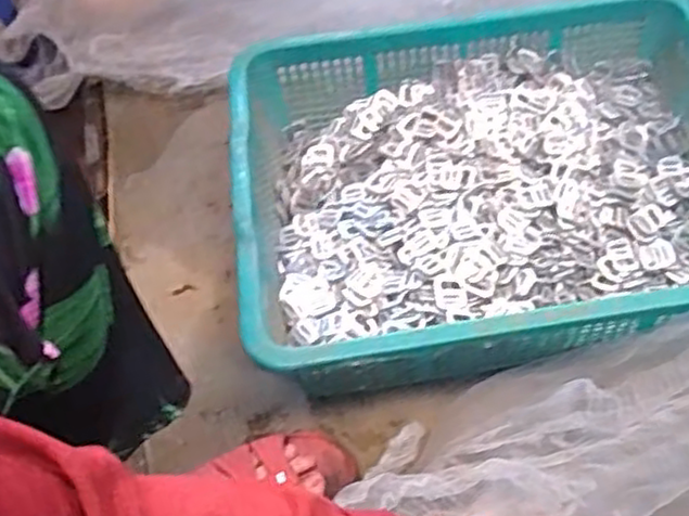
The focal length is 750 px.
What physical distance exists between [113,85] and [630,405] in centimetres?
69.9

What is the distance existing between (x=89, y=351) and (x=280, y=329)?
26.5cm

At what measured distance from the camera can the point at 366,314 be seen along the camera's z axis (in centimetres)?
64.9

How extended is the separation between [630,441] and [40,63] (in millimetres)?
917

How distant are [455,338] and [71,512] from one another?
33.2cm

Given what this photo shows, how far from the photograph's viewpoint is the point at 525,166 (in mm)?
721

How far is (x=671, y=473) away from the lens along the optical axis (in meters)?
0.541

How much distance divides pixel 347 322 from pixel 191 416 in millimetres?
171

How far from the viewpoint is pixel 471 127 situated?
75.1cm

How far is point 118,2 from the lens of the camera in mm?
997

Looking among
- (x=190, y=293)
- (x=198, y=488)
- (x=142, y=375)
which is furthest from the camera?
(x=190, y=293)

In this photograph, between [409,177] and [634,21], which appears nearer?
[409,177]

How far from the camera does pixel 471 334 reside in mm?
578

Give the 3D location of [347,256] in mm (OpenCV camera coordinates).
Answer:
(5, 0, 697)

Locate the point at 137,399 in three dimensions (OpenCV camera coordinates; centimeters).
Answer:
(-12.9, 9.0, 48.2)

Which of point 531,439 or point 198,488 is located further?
point 531,439

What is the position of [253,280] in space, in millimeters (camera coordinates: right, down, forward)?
(-73, 20, 629)

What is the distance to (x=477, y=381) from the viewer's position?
2.203 ft

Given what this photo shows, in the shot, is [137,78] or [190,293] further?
[137,78]

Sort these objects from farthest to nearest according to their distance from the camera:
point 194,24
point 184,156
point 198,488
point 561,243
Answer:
1. point 194,24
2. point 184,156
3. point 561,243
4. point 198,488

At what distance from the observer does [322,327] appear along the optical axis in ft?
2.135

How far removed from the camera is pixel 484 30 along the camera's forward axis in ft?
2.620

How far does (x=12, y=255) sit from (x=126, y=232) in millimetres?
472
